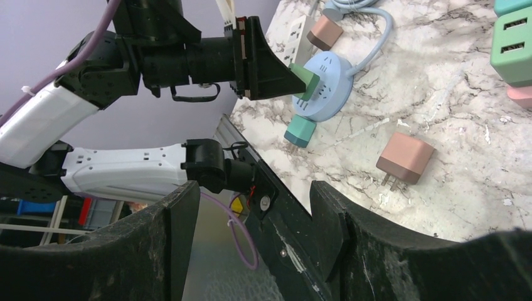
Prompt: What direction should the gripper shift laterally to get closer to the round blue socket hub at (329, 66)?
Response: Right

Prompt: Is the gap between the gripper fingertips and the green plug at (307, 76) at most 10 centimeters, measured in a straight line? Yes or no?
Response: No

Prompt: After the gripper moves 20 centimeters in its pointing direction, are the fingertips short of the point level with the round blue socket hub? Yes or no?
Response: Yes

